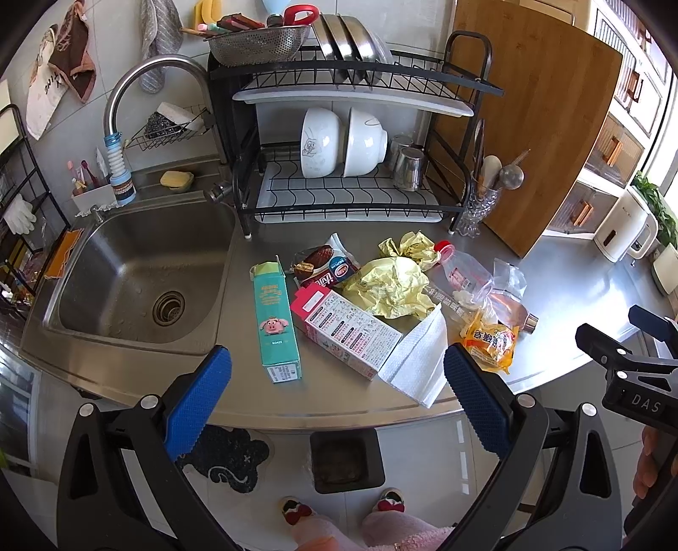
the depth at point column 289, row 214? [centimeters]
Approximately 45.7cm

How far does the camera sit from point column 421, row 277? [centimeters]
Approximately 38.8cm

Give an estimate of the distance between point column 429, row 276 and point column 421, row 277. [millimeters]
Approximately 51mm

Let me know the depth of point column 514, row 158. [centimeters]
Approximately 38.3cm

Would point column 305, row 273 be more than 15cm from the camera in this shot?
Yep

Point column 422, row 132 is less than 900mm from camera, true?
Yep

